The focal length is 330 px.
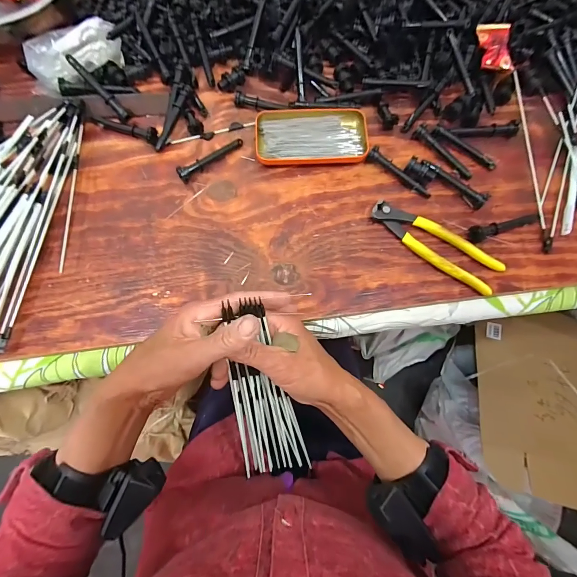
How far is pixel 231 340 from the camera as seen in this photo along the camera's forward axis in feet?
0.878

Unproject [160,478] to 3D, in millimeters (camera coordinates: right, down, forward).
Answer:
(-115, 172, 298)

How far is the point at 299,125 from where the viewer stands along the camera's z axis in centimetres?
45.1

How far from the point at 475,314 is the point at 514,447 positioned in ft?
1.589

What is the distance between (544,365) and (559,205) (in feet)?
1.819

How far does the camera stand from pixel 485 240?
1.354 ft

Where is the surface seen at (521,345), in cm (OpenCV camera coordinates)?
(57.6, 14.0, 81.4)

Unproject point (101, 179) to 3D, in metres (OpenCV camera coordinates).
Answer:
(-0.244, -0.142, 0.431)

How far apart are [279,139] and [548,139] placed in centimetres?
37.6

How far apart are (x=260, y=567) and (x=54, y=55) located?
2.039ft

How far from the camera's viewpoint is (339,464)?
470mm

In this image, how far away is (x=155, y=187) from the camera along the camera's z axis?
42.9cm

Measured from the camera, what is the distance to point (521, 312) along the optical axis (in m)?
0.417

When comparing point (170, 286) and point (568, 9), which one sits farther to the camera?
point (568, 9)

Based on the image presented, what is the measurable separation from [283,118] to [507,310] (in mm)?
385

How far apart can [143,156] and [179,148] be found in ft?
0.162

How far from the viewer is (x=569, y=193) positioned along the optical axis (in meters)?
0.432

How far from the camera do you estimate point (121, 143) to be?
44.7 centimetres

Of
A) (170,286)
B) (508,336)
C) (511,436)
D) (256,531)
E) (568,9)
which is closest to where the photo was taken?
(256,531)

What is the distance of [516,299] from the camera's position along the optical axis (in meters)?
0.413

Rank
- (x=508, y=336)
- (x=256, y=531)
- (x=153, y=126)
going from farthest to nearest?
(x=508, y=336) → (x=153, y=126) → (x=256, y=531)

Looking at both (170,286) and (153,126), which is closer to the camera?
(170,286)

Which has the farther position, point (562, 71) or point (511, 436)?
point (511, 436)
